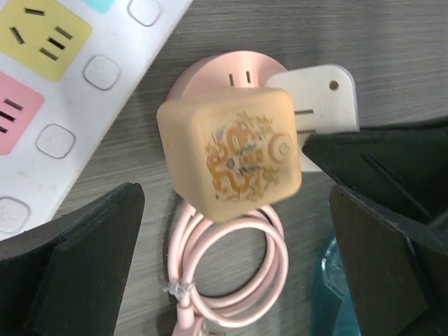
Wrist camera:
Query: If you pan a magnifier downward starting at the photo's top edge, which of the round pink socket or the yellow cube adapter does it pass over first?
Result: the round pink socket
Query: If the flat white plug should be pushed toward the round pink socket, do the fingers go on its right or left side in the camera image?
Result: right
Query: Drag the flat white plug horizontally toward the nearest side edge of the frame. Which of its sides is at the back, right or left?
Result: left
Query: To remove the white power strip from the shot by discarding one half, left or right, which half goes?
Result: left
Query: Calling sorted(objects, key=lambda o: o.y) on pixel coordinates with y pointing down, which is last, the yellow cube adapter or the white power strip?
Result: the yellow cube adapter
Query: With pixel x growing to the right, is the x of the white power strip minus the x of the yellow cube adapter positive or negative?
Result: negative
